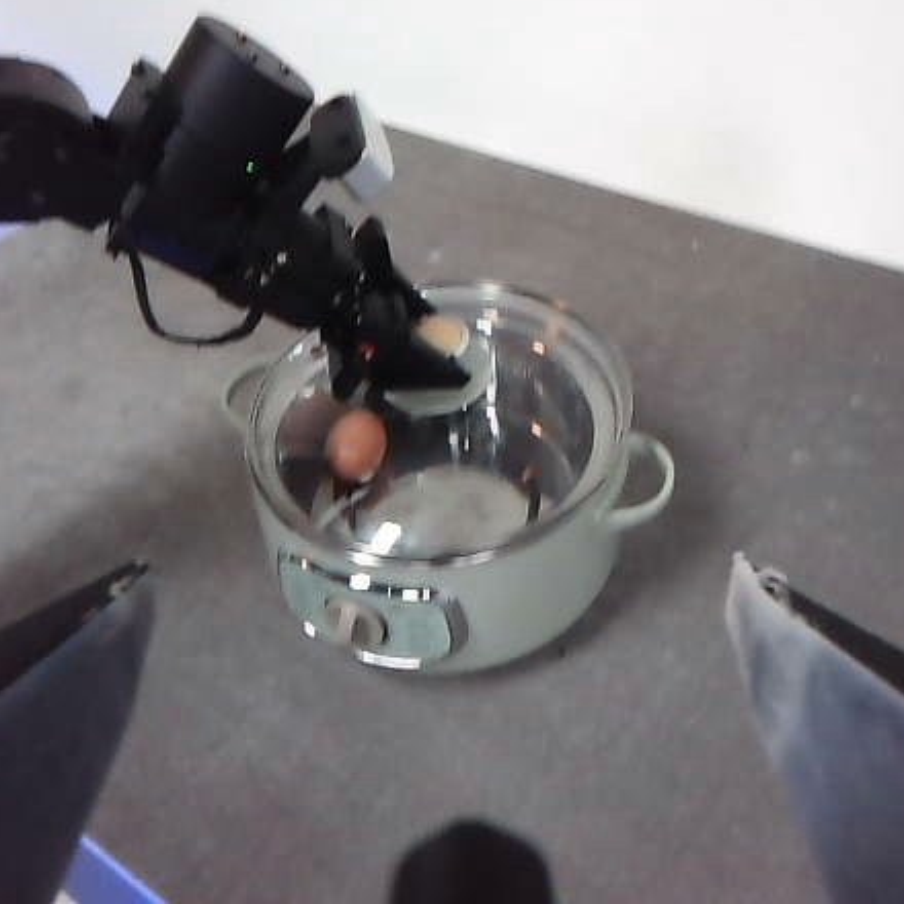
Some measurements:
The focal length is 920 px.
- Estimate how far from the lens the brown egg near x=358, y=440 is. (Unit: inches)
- Close to 25.1 in.
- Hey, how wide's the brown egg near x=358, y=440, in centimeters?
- 4.2 cm wide.
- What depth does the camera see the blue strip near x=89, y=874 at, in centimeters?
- About 53.5 cm.
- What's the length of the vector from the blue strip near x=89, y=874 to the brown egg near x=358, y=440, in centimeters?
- Roughly 30.2 cm in a straight line.
